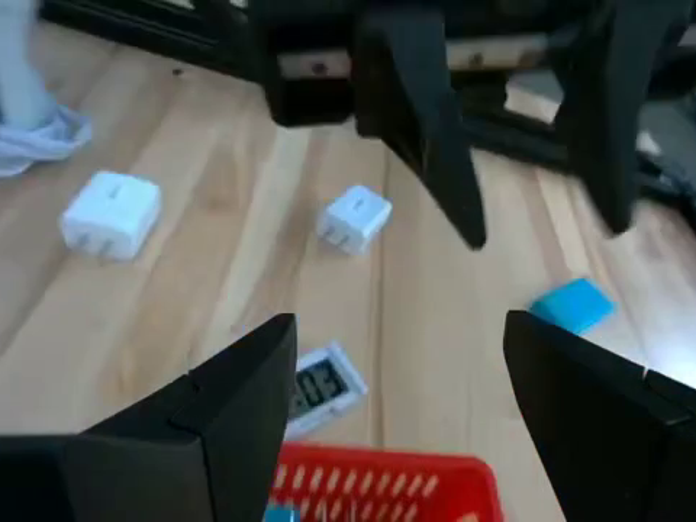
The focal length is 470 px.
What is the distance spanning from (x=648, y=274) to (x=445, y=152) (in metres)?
0.367

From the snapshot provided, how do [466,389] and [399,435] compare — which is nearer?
[399,435]

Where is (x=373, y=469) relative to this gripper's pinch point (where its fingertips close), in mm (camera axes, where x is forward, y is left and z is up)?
(80, 5, -65)

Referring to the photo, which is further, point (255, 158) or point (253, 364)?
point (255, 158)

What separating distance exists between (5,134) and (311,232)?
19.2cm

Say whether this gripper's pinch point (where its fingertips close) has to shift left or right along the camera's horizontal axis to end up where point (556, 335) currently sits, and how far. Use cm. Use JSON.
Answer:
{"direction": "right", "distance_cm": 2.4}

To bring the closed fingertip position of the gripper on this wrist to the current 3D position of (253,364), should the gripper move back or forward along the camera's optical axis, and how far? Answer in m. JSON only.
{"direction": "back", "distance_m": 0.029}

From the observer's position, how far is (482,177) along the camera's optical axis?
0.452 meters

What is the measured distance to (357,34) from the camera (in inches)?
6.07

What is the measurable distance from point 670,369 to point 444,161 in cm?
31.0

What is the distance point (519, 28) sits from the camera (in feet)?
0.546

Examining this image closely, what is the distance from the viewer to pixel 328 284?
1.031 ft

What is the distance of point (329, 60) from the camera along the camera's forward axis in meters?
0.169

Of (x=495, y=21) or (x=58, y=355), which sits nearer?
(x=495, y=21)

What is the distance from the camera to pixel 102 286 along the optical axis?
0.889 ft

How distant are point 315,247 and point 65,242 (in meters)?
0.150

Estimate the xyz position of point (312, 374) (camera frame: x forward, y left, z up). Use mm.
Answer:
(250, 18, -60)

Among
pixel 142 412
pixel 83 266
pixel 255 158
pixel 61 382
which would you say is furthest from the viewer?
pixel 255 158

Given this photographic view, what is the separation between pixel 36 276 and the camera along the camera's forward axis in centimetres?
26.4

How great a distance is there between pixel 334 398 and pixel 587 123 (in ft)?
0.561

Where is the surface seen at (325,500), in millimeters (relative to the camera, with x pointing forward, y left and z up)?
(199, 9, -101)

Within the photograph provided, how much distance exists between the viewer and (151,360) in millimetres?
249

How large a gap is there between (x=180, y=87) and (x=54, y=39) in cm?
11.6

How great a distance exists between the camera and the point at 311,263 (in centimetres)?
32.3

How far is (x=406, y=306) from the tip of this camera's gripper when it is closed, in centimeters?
21.2

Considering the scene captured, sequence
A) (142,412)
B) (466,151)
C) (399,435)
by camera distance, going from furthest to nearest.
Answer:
(399,435) → (466,151) → (142,412)

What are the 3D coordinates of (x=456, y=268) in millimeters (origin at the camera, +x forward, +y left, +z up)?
(357, -82, -6)
